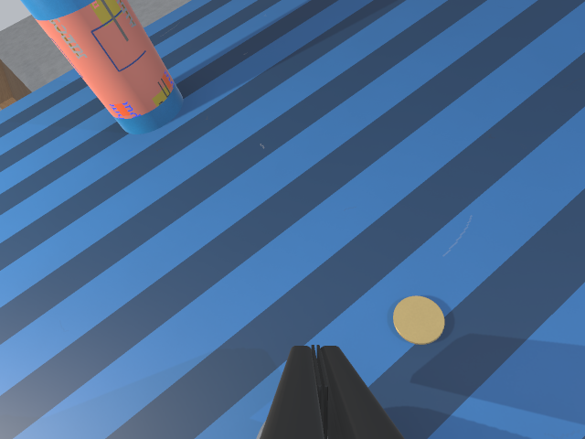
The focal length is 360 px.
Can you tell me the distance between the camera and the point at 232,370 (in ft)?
0.510

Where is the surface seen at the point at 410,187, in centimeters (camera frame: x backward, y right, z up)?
(-18.7, 6.1, 1.6)

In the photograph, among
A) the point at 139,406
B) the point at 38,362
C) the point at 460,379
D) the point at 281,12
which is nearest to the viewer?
the point at 460,379

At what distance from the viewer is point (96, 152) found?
0.895 feet

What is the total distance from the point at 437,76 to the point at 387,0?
0.111 metres

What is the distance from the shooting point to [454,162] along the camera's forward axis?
18.9 cm

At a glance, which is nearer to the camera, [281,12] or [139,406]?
[139,406]

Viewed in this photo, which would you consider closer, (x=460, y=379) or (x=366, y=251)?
(x=460, y=379)

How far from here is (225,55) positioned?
309 millimetres

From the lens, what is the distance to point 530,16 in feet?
0.793

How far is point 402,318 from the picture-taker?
0.149 metres

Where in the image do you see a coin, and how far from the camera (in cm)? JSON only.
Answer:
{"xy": [419, 320], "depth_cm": 14.7}

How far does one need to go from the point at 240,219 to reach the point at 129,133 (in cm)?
13.7

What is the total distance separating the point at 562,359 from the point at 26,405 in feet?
0.745

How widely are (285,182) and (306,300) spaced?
74 mm

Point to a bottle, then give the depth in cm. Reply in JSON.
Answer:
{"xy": [112, 58], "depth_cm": 22.6}

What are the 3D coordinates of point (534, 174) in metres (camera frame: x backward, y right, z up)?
(-0.174, 0.116, 0.022)

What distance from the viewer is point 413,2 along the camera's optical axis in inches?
11.24

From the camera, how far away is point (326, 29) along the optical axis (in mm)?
293
